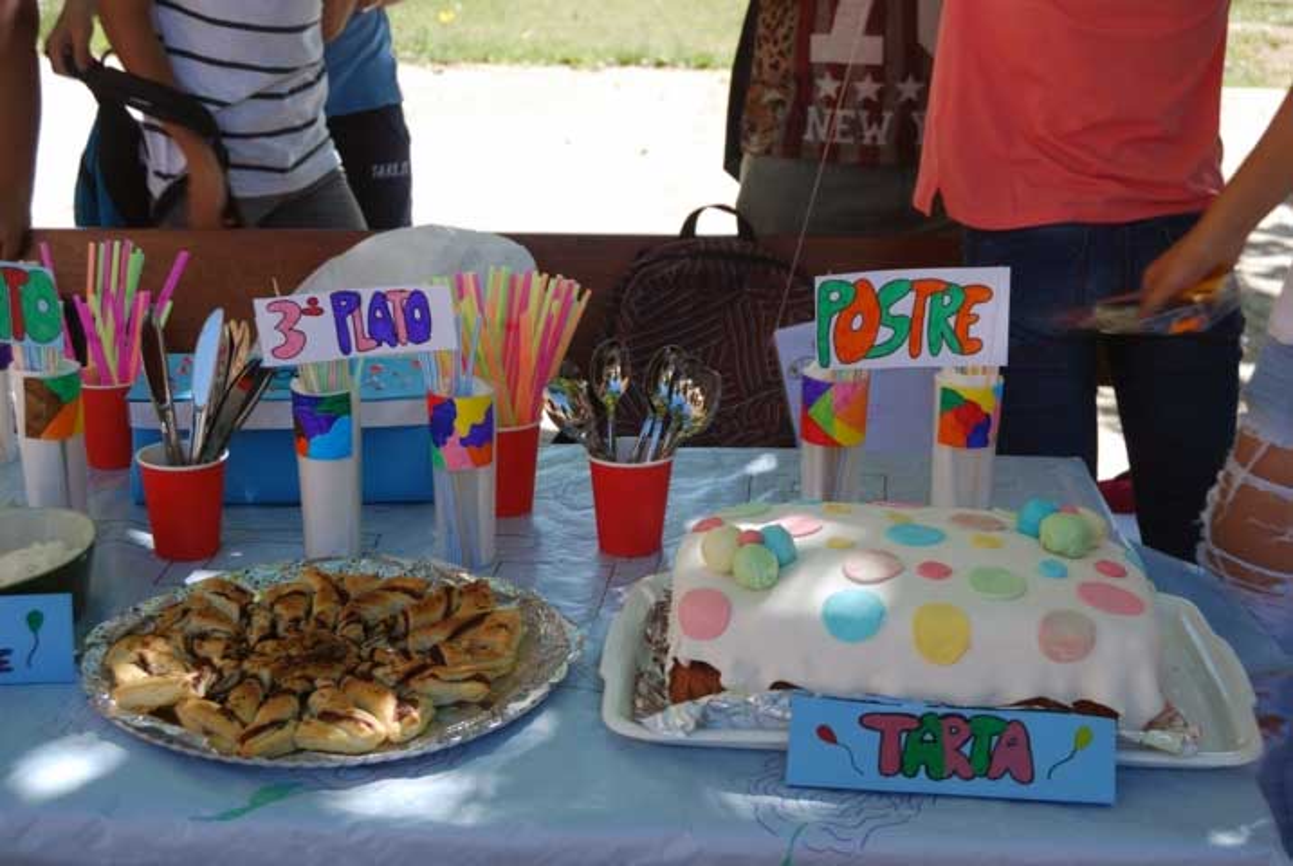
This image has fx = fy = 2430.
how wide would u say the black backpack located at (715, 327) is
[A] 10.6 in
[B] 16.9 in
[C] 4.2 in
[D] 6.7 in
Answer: A
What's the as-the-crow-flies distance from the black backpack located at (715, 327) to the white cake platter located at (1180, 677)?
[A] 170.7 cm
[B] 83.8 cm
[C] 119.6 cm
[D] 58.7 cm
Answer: C
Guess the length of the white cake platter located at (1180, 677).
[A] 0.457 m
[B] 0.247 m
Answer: A
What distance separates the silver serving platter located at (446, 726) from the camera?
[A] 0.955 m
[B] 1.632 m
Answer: B
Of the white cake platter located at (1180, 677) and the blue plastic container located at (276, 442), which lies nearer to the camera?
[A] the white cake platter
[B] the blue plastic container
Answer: A
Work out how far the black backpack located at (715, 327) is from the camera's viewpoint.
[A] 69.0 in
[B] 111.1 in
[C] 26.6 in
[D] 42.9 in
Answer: B
